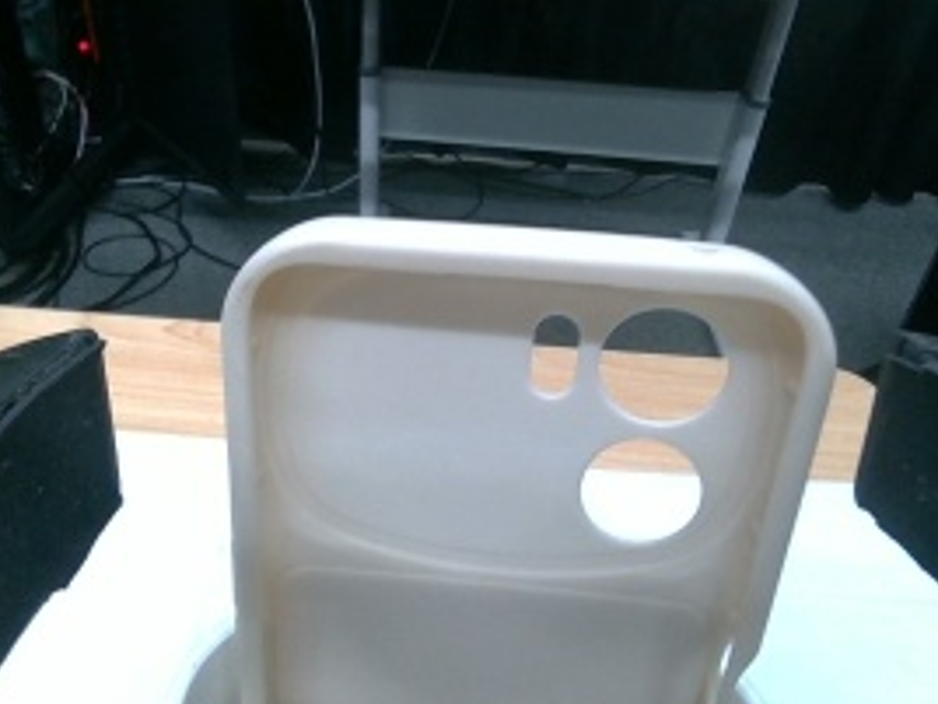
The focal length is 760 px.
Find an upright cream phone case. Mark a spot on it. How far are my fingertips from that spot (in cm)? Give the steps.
Where the fingertips would meet: at (481, 394), depth ≈ 11.2 cm
Upright cream phone case: at (523, 495), depth ≈ 11.7 cm
Ahead = object depth − fingertip depth = 11.7 − 11.2 = 0.5 cm
Right of the fingertips ≈ 0.7 cm
Down from the fingertips ≈ 1.6 cm
Total distance = √(ahead² + right² + down²) = √(0.5² + 0.7² + 1.6²) = 1.8 cm
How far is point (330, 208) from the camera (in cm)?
184.0
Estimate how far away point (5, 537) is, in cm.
7.0
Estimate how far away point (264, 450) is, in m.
0.115
